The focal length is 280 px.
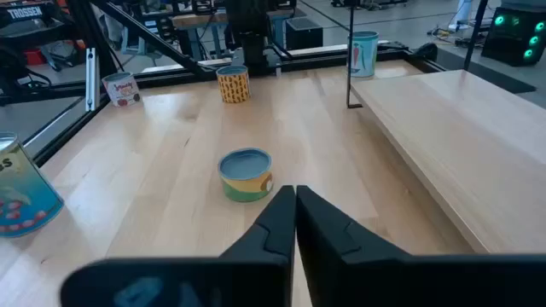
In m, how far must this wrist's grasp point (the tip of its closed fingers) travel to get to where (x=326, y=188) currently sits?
0.22

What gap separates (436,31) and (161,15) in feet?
13.09

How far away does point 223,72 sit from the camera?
1.858 ft

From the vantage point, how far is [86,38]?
613 mm

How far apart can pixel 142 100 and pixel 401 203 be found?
577 mm

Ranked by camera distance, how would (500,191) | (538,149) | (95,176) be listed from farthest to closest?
(95,176) > (538,149) > (500,191)

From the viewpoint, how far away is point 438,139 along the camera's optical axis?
12.14 inches

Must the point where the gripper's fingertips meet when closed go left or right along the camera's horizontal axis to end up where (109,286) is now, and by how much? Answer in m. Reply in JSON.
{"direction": "left", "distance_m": 0.031}

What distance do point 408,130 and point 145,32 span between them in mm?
597

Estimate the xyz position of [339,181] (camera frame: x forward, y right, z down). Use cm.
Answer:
(33.4, 8.2, 3.6)

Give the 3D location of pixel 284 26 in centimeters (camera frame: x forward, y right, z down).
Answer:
(255.7, 11.4, -116.7)

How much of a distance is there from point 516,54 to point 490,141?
362.1 centimetres

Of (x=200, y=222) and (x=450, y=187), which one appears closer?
(x=450, y=187)

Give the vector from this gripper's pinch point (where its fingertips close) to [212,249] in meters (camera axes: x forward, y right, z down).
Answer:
(0.162, -0.070, 0.078)

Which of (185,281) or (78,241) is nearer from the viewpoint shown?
(185,281)

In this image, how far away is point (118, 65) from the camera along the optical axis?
27.09 inches

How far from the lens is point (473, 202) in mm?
228

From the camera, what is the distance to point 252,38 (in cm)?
64.6

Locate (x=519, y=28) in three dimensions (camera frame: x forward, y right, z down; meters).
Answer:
(2.825, 2.556, -1.269)

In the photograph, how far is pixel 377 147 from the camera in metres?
0.38

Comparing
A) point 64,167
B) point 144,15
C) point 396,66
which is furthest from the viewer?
point 144,15

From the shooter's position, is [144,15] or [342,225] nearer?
[342,225]

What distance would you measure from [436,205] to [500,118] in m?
0.15

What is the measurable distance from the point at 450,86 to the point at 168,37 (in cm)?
197.9

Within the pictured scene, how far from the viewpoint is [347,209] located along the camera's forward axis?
0.969 feet

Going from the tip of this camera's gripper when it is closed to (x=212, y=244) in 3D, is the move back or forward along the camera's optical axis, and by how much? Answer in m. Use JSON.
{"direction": "forward", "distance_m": 0.167}

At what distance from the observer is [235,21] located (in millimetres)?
611
